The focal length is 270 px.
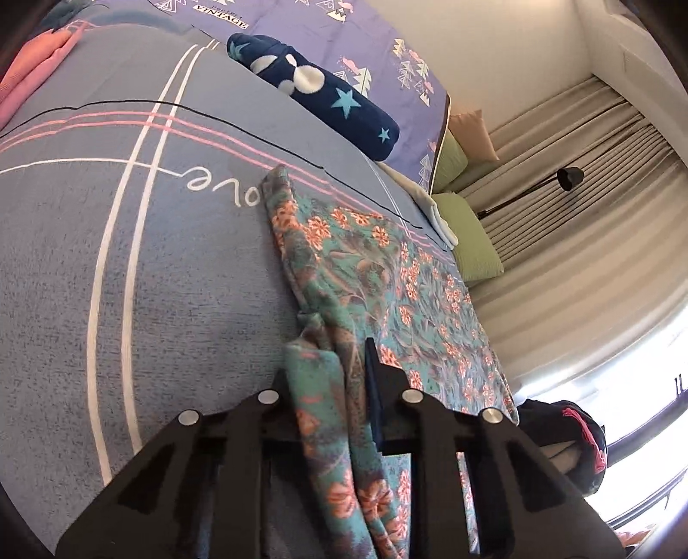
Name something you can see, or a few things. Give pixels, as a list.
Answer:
- purple quilt (344, 26)
- grey bedspread (86, 279)
- lamp (567, 179)

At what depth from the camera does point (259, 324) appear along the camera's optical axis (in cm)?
10.7

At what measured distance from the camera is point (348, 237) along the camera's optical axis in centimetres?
18.3

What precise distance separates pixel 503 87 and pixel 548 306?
1.367 meters

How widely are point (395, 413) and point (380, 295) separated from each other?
0.311 feet

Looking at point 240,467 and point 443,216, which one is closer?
point 240,467

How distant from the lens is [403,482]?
0.321ft

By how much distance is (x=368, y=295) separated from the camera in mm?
155

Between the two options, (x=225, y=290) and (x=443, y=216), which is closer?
(x=225, y=290)

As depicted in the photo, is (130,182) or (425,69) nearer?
(130,182)

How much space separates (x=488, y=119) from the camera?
4.398 feet

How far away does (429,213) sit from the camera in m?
0.494

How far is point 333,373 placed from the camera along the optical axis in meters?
0.090

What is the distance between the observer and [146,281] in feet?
0.254

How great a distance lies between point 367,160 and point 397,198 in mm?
80

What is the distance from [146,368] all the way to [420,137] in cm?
126.0

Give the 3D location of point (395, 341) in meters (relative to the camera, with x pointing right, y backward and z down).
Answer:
(0.036, -0.173, 0.041)

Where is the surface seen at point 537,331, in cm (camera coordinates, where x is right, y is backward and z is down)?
(103.1, -110.0, 27.0)
